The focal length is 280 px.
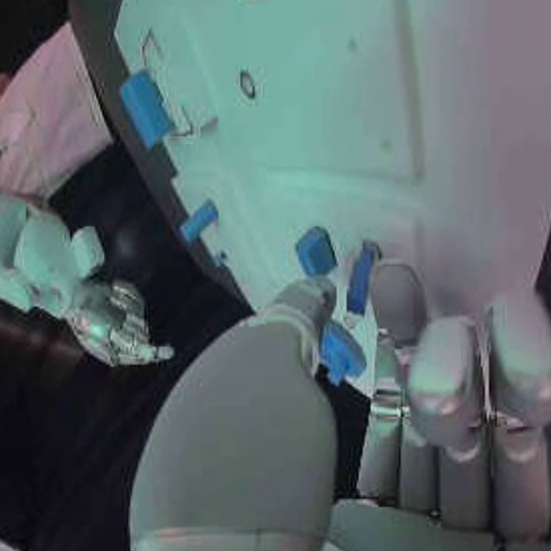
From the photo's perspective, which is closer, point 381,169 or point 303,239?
point 381,169

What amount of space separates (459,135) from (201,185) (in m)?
0.26

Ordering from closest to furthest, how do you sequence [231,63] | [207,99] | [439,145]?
[439,145]
[231,63]
[207,99]

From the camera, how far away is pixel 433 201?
9.6 cm

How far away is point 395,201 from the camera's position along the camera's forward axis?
0.365 ft

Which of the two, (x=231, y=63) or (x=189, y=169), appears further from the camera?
(x=189, y=169)

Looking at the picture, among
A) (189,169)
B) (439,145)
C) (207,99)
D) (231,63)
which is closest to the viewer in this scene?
(439,145)

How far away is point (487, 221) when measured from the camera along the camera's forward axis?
0.08 meters

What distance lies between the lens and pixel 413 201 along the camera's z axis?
0.340 ft

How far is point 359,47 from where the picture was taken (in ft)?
0.27

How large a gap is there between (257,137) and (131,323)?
294 millimetres

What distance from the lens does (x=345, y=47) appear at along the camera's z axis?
0.09 metres

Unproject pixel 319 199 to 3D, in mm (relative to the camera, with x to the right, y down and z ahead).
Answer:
(23, -34, 152)

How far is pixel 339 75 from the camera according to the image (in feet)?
0.31

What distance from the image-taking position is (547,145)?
0.05 metres

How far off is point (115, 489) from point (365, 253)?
1.24 meters

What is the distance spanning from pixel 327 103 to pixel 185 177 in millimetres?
256

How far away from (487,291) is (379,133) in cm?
6.8

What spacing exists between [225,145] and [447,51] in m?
0.17

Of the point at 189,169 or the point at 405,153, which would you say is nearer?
the point at 405,153

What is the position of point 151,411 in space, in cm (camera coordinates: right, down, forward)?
(-54.5, 42.1, 107.1)

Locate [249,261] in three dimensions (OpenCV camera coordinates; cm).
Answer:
(-2.9, -1.3, 31.6)

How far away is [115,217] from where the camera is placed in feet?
3.31
